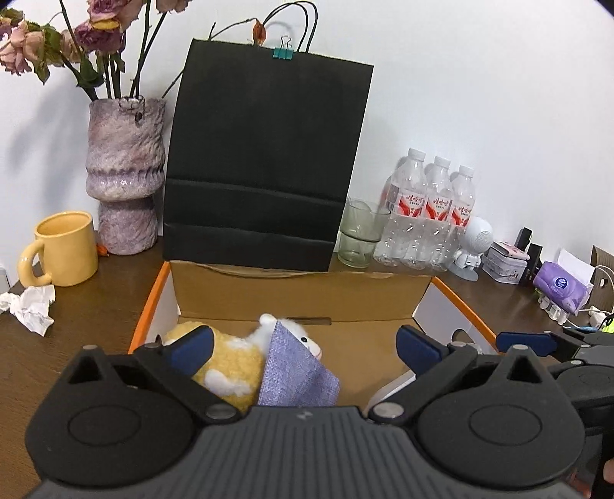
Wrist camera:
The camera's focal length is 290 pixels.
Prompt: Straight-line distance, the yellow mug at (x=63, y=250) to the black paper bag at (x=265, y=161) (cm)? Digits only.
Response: 29.6

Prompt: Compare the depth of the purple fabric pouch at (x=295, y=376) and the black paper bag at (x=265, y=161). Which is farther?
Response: black paper bag

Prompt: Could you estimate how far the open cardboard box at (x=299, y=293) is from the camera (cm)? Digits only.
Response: 32.1

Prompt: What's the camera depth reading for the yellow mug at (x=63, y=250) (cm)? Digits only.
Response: 26.9

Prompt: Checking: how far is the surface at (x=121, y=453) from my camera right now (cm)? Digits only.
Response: 3.8

